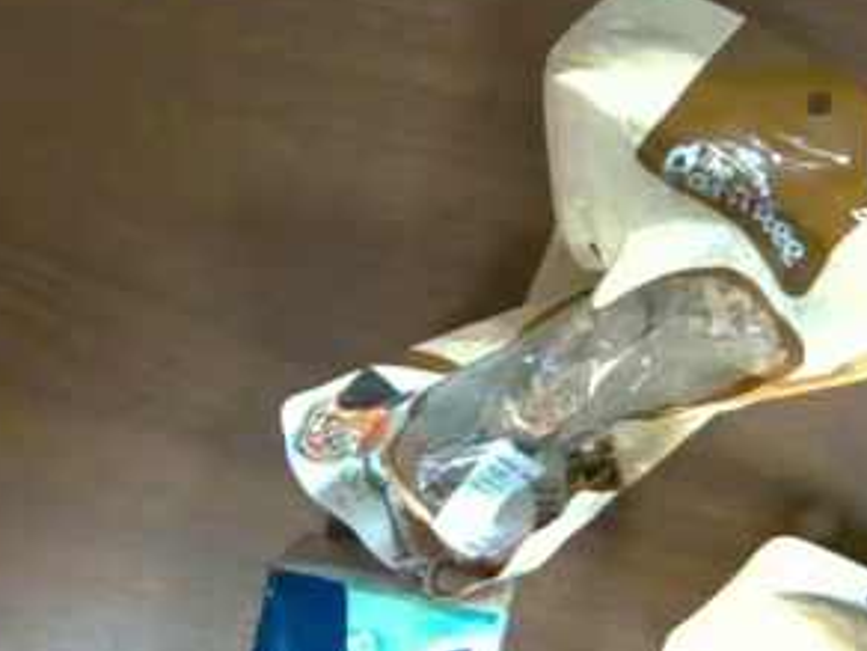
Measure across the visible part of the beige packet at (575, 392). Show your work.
Real size ~ 19.9 cm
Edges: (407, 571), (863, 89)
Size in pixels = sqrt((863 - 407)**2 + (571 - 89)**2) = 664 px
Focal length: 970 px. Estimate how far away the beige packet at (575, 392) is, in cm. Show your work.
Depth = focal length * real size / size in pixels = 970 * 19.9 / 664 = 29.1 cm
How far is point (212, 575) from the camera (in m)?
0.349
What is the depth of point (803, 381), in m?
0.304
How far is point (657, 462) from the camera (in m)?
0.330
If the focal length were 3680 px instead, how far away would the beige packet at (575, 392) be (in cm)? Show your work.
Depth = focal length * real size / size in pixels = 3680 * 19.9 / 664 = 110.3 cm
